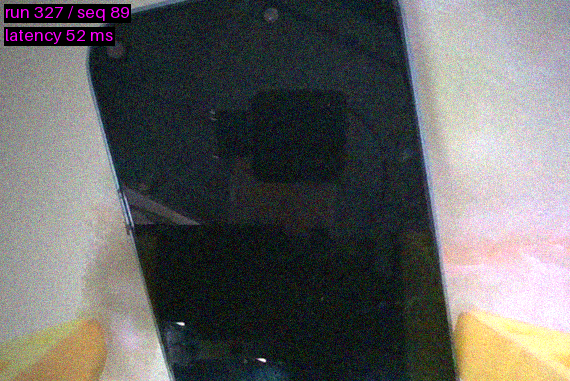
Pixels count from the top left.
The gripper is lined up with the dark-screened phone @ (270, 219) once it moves 0.1 inches left and 1.1 inches up.
